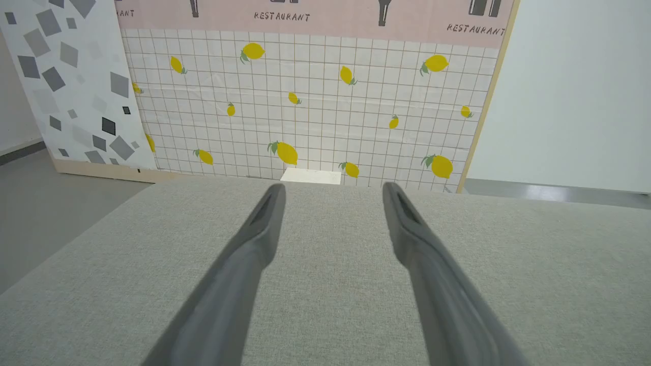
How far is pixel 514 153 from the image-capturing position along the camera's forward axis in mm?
1091

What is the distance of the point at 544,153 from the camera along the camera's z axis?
107.6 cm

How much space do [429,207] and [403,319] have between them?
0.21m

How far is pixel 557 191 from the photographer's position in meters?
1.16

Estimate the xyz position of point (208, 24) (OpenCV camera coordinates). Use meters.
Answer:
(-0.383, -0.496, 0.816)

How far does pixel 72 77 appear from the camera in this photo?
93.6 cm

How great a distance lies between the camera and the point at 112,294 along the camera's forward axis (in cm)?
23.7

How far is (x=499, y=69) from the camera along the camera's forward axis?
789 mm

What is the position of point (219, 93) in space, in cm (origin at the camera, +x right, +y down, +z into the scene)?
(-38.3, -29.5, 91.7)

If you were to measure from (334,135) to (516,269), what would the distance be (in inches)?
29.21

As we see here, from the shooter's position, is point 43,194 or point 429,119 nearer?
point 429,119

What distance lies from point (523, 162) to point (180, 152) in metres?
1.50

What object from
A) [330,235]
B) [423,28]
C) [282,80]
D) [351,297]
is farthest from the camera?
[282,80]

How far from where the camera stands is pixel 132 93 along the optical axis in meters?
0.94

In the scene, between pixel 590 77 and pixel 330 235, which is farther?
pixel 590 77

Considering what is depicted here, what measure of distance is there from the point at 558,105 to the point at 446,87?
1.864 ft

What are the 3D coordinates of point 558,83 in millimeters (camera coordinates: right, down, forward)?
(924, -356, 949)

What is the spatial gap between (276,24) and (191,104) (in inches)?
17.28

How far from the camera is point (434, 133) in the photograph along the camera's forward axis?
899 millimetres

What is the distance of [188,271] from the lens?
264mm

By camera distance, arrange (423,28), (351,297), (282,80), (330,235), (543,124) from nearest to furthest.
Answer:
1. (351,297)
2. (330,235)
3. (423,28)
4. (282,80)
5. (543,124)

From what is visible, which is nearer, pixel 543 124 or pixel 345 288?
pixel 345 288

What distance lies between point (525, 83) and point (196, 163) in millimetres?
1382
